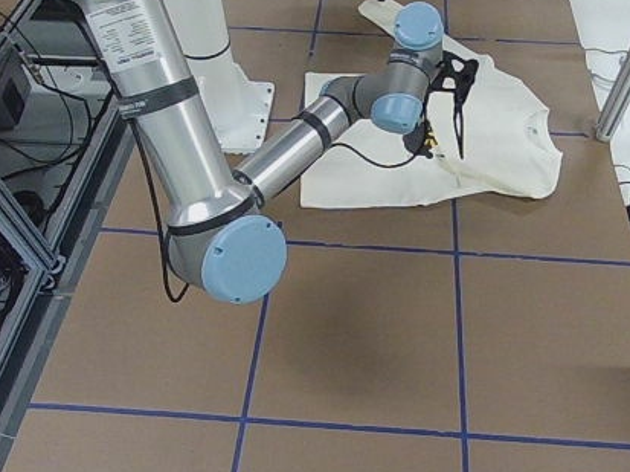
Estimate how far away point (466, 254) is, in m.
1.234
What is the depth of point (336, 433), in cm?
100.7
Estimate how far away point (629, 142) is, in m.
1.586
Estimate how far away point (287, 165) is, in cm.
90.6
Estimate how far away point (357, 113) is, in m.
0.971
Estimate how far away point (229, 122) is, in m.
1.446
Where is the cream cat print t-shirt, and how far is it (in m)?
(510, 145), 1.436 m
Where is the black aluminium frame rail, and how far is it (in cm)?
(83, 144), 244.5 cm
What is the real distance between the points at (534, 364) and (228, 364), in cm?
59.1
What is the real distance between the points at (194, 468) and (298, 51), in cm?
119.5
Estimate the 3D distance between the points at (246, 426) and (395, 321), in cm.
35.3
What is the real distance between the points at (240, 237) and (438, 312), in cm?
57.6
